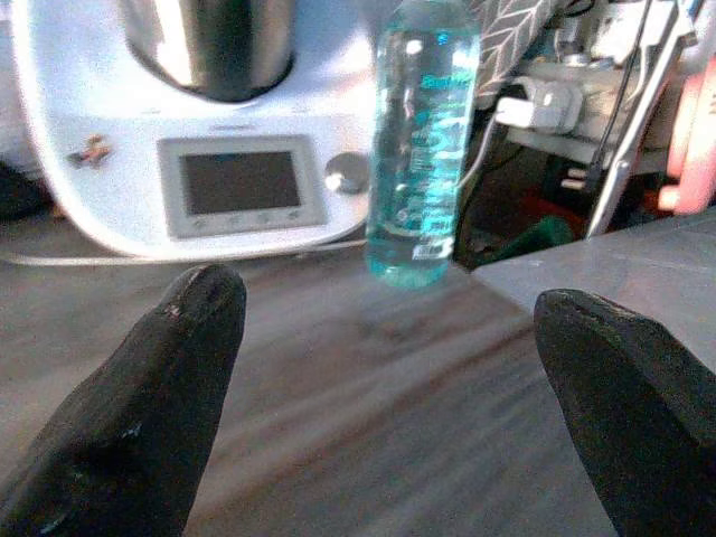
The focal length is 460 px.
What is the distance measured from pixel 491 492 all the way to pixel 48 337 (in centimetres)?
27.5

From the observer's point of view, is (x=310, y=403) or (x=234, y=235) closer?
(x=310, y=403)

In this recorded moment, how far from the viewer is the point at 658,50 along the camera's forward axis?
17.57 inches

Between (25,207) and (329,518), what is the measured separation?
43.2 cm

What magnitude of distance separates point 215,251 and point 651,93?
0.450 metres

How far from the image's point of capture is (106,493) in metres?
0.055

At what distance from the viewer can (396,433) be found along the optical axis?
0.234m

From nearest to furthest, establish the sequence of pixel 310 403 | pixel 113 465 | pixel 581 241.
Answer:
pixel 113 465 < pixel 310 403 < pixel 581 241

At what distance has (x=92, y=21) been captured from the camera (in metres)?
0.374

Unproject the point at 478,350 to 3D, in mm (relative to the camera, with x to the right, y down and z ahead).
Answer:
(79, 56, 303)

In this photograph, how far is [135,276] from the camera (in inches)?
14.05

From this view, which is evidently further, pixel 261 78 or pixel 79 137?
pixel 261 78

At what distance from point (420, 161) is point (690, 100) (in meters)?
0.300

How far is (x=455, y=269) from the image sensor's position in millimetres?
407

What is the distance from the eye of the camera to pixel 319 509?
0.194 m

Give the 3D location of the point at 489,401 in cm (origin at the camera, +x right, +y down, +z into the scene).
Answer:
(7.4, 7.7, 26.0)

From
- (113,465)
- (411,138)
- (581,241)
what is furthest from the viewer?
(581,241)

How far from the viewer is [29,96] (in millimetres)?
336

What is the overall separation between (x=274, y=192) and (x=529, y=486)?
0.918 feet

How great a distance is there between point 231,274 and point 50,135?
325 mm

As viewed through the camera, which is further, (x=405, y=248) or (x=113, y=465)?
(x=405, y=248)

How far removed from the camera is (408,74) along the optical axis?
0.998 feet

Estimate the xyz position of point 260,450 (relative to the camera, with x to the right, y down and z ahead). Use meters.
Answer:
(-0.048, 0.089, 0.219)
